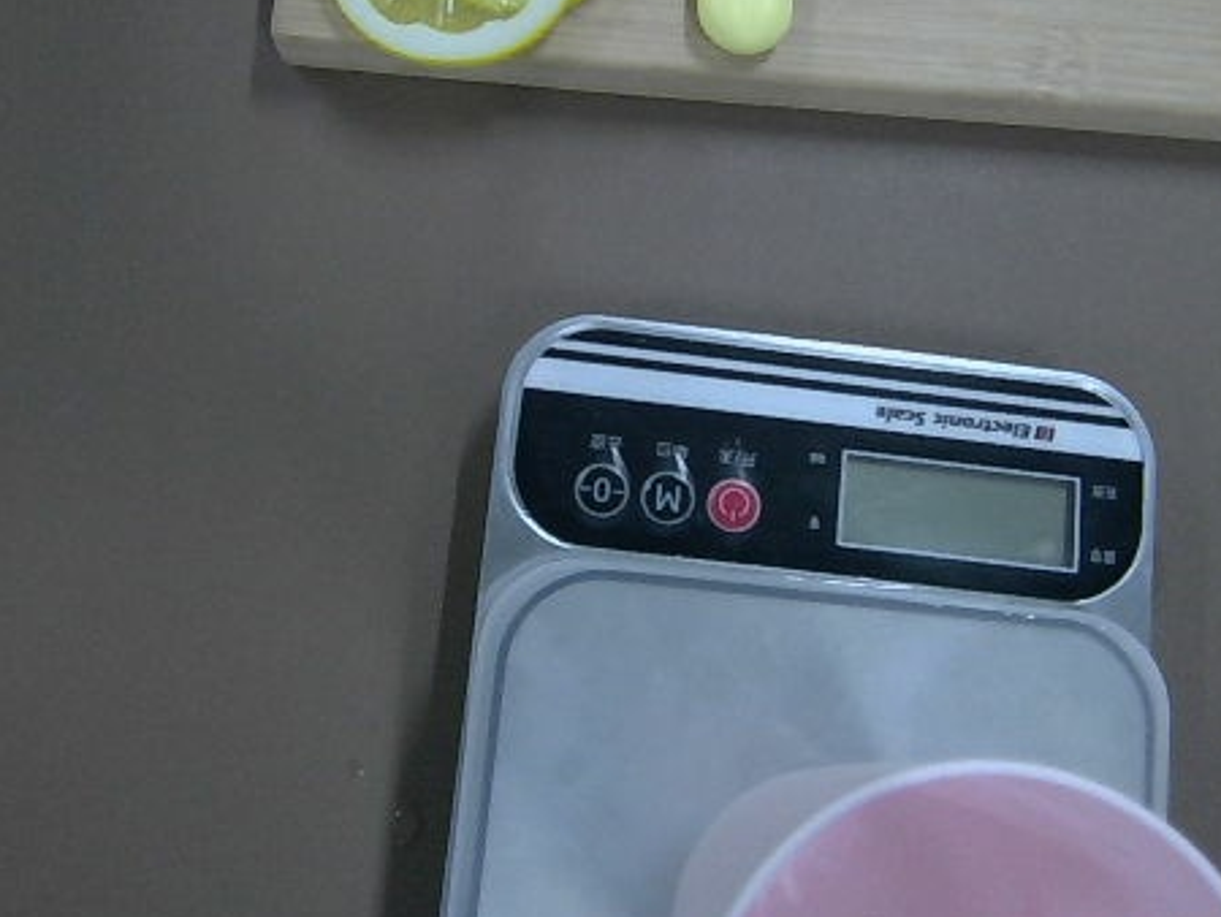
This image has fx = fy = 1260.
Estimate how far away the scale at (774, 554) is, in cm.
25.9
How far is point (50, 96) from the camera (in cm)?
30.2
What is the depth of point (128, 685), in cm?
28.4
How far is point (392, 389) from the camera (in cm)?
29.8
